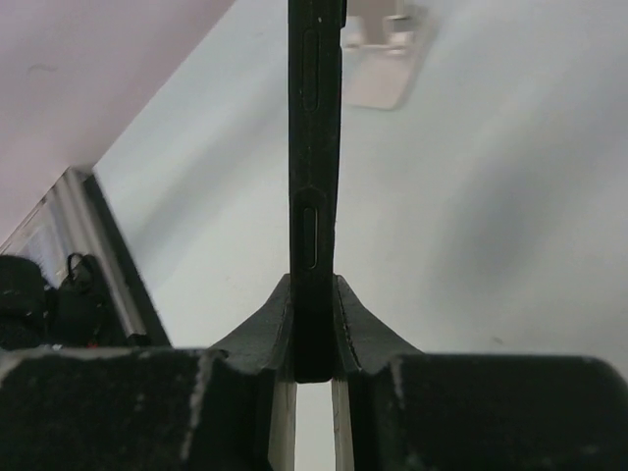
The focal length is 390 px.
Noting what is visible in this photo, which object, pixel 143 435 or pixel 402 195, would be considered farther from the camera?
pixel 402 195

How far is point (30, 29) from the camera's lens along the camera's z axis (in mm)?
506

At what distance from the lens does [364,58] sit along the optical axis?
1.376 ft

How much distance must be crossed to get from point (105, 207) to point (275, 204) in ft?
1.035

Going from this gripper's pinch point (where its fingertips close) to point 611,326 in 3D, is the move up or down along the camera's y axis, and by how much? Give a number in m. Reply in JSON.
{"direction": "down", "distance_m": 0.040}

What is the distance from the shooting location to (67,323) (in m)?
0.423

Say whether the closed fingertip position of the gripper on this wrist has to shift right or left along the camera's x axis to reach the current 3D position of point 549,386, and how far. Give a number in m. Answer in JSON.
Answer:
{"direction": "right", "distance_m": 0.021}

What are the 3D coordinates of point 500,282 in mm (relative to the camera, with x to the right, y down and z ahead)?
(135, 32, 283)

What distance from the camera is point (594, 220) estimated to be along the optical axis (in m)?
0.269

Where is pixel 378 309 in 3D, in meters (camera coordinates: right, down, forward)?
(0.050, 0.059, 0.320)

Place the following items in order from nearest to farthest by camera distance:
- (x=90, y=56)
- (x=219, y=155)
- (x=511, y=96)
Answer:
(x=511, y=96) < (x=219, y=155) < (x=90, y=56)

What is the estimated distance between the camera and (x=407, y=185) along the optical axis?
0.345 metres

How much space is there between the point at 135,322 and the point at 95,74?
39.4cm

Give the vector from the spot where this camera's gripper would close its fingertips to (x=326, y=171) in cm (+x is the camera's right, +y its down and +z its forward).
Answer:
(0.3, -3.3, -5.4)

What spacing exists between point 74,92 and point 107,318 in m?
0.359

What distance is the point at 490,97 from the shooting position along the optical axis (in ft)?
1.104

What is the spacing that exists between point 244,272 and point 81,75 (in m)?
0.432

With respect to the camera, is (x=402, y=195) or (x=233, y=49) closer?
(x=402, y=195)

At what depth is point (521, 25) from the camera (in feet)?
1.135

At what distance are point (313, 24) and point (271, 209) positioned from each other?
0.329 m

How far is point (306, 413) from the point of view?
319mm

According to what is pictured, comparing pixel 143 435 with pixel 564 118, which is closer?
pixel 143 435

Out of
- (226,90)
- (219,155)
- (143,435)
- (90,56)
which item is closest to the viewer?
(143,435)

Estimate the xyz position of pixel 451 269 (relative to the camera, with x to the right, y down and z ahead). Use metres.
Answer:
(0.105, 0.024, 0.303)

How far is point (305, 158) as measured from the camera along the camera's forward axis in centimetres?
9.4

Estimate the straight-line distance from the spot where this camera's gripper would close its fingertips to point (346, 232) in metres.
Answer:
0.211
